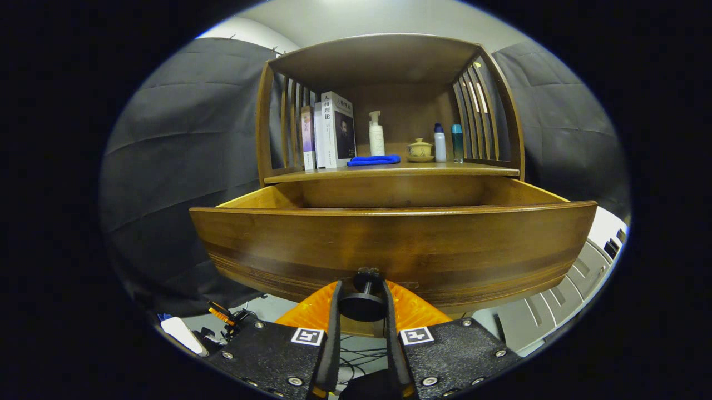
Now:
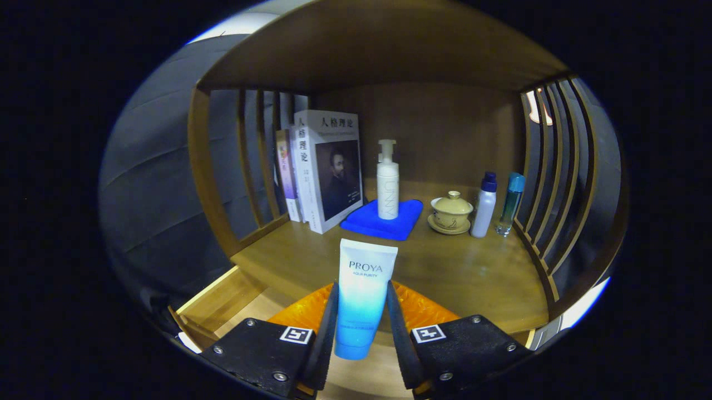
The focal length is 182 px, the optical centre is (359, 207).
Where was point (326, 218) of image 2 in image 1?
[338, 157]
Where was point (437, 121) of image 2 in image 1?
[402, 105]
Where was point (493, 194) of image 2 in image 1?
[442, 133]
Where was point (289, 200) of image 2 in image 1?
[306, 152]
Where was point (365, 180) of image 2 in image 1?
[357, 145]
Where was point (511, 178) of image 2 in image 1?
[452, 126]
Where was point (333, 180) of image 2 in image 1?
[341, 136]
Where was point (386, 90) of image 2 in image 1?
[369, 89]
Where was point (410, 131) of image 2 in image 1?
[385, 112]
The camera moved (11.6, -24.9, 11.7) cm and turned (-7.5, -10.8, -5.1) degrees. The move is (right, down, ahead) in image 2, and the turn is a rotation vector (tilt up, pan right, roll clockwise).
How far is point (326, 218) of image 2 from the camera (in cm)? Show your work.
Match in image 1: (338, 157)
Lens distortion: too large to triangulate
Depth ≈ 35.5 cm
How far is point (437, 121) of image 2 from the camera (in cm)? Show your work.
Match in image 1: (402, 105)
Lens distortion: too large to triangulate
Depth ≈ 33.4 cm
